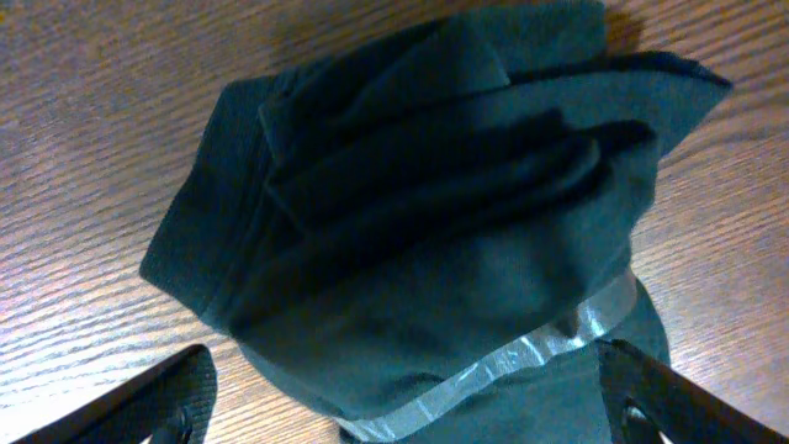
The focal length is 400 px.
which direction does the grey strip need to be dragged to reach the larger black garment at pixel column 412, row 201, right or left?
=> Left.
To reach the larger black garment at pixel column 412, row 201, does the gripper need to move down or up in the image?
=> Up.
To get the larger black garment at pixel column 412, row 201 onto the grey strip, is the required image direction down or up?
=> Down.
